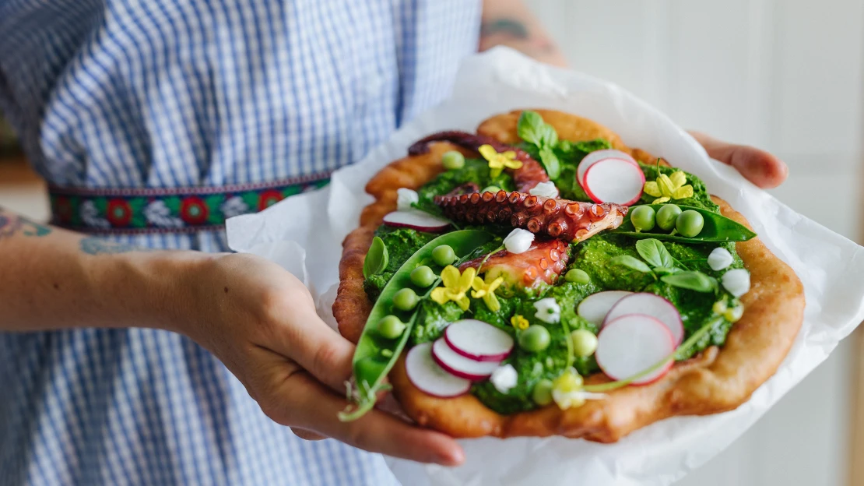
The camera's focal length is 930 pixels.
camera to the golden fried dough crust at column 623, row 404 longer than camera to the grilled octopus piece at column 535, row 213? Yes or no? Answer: no
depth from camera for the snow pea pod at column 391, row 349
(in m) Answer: 0.489 m
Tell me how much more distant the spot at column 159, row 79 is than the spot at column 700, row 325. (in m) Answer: 0.168 m
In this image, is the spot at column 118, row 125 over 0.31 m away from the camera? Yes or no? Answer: yes
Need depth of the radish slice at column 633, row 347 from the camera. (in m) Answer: 0.478 m
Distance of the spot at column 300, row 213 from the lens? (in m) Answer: 0.664 m
